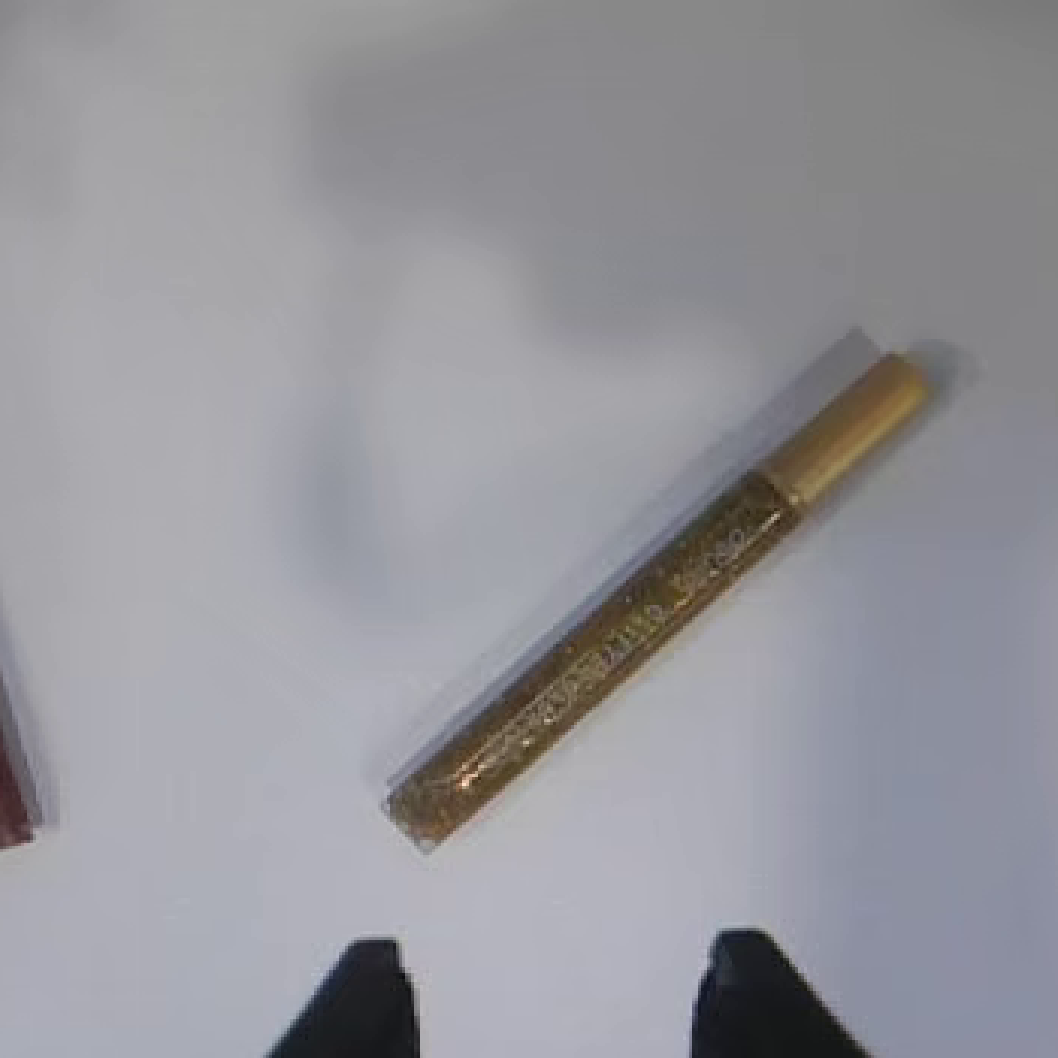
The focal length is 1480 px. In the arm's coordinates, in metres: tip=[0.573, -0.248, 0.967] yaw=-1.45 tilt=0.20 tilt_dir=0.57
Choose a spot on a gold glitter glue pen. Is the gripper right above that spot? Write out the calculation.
Gold glitter glue pen: pixel (723, 542)
Spot straight below the gripper: (605, 578)
Offset right in the image ≈ 0.022 m
Offset up in the image ≈ 0.008 m
Image right, in the arm's axes = (cos(yaw), sin(yaw)) = (cos(-1.45), sin(-1.45)) = (0.121, -0.993)
Image up, in the arm's axes = (-sin(yaw), cos(yaw)) = (0.993, 0.121)
Move = offset right × image right + offset up × image up = 0.022 × (0.121, -0.993) + 0.008 × (0.993, 0.121) = (0.011, -0.021) m
Target = tip + move = (0.573, -0.248) + (0.011, -0.021) = (0.584, -0.269) m
Length of the move = √(0.011² + (-0.021)²) = 0.024 m
Lined up (within 0.02 m)? 0.024 ≥ 0.02, so no
